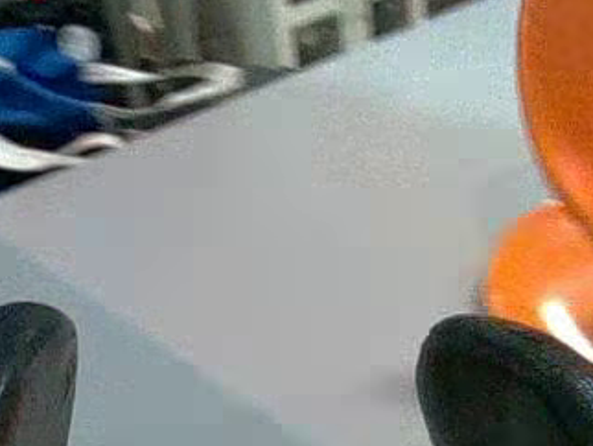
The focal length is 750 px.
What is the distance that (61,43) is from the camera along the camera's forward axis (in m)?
0.917

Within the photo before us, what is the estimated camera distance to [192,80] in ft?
2.897

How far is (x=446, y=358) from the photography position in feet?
0.331

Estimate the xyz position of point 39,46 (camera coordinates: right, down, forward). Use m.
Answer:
(-0.280, -0.192, 0.802)

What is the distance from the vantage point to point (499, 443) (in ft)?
0.286

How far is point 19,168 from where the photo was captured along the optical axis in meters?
0.675

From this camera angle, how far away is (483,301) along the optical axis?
1.207ft

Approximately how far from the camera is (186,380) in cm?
34.2

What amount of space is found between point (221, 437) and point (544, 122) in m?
0.183

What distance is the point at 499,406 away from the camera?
0.087m

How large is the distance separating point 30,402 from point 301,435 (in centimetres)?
23.6

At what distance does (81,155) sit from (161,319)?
35.2cm

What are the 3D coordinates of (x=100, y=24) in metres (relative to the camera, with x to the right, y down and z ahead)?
(-0.254, -0.256, 0.964)

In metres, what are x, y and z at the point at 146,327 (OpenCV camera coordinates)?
(-0.079, 0.055, 0.388)

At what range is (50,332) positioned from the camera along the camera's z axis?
90 mm
